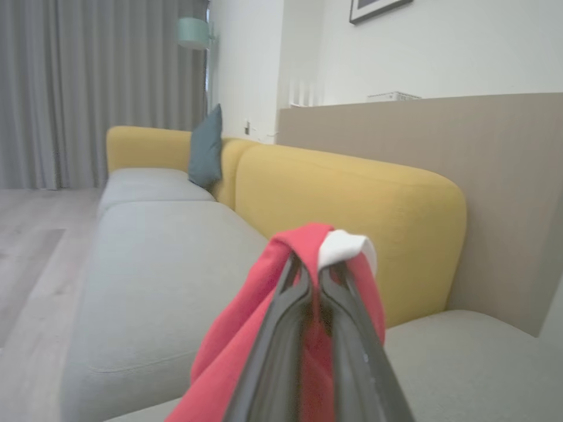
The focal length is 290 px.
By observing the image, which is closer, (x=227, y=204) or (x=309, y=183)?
(x=309, y=183)

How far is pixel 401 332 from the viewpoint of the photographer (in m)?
0.56

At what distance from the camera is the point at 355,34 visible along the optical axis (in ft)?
5.08

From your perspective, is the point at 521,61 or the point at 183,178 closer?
the point at 521,61

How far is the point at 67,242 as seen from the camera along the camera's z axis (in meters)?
1.78

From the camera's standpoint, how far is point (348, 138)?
1.23 meters

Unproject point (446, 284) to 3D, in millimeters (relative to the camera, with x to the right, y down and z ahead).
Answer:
(461, 206, 747)

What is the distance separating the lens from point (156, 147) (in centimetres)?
257.7

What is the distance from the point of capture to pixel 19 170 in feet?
9.39

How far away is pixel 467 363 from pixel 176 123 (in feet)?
11.63

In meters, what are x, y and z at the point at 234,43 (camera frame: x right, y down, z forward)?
(-0.390, -1.427, 2.528)

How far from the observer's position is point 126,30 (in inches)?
119.05

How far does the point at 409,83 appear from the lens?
1243mm

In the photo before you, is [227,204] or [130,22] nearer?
[227,204]

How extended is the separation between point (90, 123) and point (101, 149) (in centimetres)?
26.1

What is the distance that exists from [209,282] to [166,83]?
3.19 meters

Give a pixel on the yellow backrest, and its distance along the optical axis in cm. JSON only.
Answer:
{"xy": [349, 194], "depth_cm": 75.0}

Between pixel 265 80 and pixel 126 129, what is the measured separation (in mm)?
1336

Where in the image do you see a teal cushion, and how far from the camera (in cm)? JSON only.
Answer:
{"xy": [207, 146], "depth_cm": 178.0}

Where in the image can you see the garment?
(243, 328)
